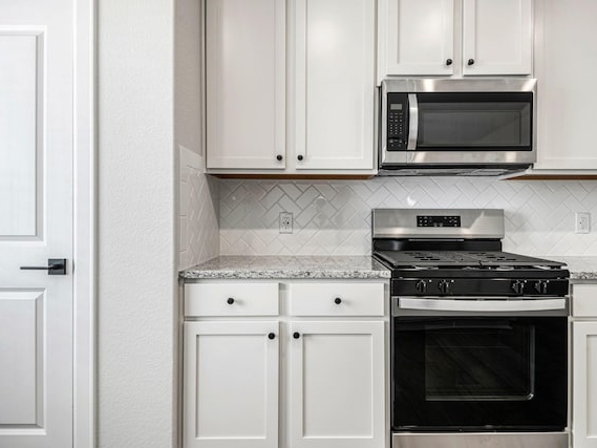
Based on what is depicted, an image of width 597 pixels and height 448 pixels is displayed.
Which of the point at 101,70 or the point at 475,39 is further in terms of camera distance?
the point at 475,39

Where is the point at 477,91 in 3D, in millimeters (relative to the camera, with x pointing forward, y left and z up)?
(1835, -859, 632)

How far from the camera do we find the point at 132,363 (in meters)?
1.58

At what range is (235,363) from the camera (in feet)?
5.36

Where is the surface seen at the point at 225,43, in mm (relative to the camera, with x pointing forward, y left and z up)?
(1914, 356, 879)

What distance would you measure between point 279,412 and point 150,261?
2.70 ft

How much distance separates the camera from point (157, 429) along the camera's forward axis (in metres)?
1.58

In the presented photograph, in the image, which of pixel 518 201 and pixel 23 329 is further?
pixel 518 201

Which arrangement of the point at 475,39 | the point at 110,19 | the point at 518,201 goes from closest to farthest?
the point at 110,19
the point at 475,39
the point at 518,201

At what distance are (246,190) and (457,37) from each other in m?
1.36

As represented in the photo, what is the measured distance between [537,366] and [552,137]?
3.62 ft

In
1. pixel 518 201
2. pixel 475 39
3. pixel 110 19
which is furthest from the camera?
pixel 518 201

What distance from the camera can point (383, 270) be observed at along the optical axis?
1.66 m

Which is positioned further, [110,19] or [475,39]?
[475,39]

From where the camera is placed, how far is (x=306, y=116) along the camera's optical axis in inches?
75.6

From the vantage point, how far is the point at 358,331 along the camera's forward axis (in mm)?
1630

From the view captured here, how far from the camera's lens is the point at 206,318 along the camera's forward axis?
5.43 ft

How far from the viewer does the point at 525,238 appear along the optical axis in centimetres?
223

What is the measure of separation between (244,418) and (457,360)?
3.06 ft

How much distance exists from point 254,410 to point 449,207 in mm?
1503

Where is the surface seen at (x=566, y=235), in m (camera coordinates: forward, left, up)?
(2.22, -1.56, -0.07)

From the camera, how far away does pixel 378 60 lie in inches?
74.8

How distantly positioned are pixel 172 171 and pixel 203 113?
0.48m
